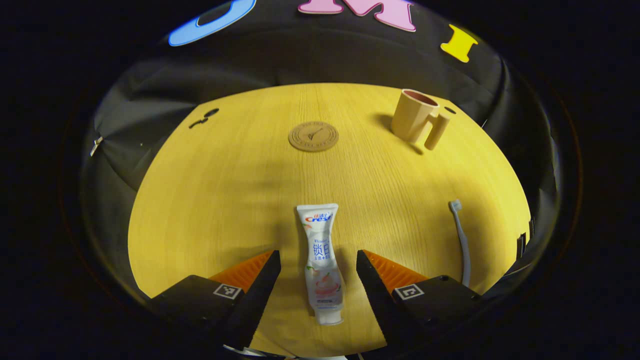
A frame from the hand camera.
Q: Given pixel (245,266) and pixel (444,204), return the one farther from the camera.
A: Pixel (444,204).
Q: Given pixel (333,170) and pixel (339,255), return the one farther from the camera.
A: Pixel (333,170).
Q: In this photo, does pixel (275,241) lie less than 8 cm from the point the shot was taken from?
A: No.
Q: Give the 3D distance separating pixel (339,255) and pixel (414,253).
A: ~9.6 cm.
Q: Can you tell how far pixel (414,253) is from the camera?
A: ~15.7 cm.
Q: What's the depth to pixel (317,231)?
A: ~16.1 cm.
